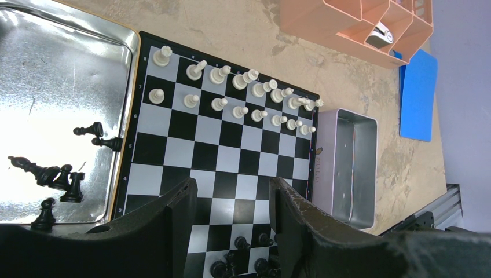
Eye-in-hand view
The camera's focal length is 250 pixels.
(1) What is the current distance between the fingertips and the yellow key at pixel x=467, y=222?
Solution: There isn't a yellow key in this view.
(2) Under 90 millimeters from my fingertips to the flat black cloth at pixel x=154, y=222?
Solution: I don't see a flat black cloth.
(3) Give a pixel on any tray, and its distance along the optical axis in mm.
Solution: x=70, y=69, 240 millimeters
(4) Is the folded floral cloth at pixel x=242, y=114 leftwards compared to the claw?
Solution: I can't tell, because I don't see any folded floral cloth.
